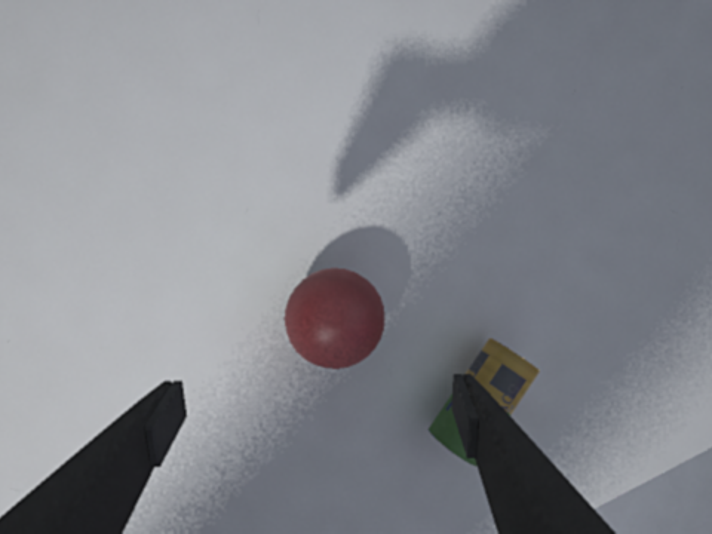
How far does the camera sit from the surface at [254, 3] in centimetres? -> Roughly 20.8 cm
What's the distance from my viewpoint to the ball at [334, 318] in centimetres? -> Roughly 18.6 cm
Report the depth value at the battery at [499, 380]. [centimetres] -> Roughly 21.7 cm
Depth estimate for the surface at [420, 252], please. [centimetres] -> Roughly 23.1 cm
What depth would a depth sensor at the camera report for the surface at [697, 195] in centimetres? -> Roughly 25.5 cm
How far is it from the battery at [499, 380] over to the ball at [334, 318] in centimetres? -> Roughly 8.0 cm
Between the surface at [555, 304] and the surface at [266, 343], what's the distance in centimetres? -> Roughly 13.7 cm
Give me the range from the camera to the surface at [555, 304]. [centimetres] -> Roughly 24.6 cm
